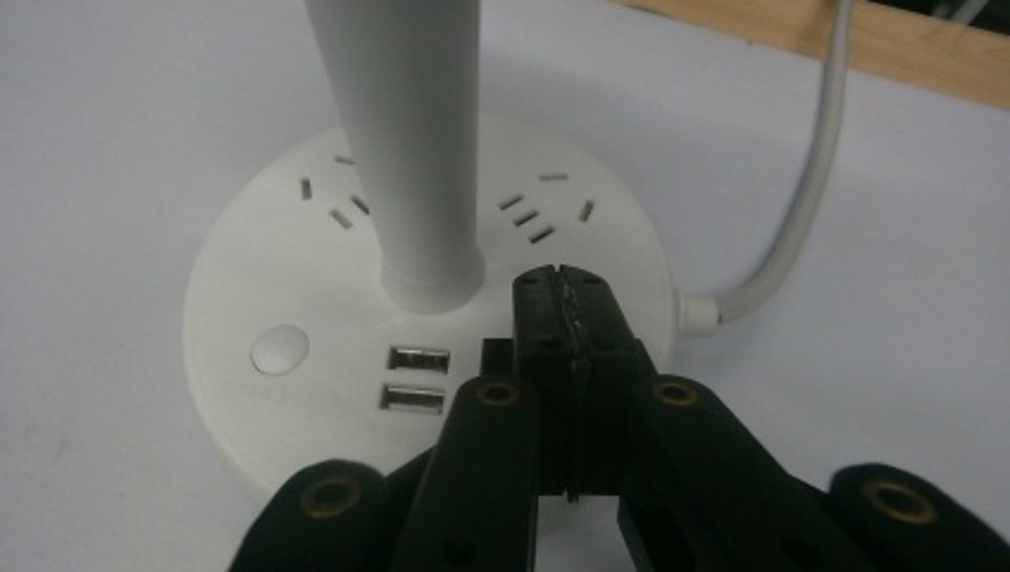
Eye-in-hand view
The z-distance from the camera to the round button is 0.11 meters.
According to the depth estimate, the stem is 0.08 meters from the camera.
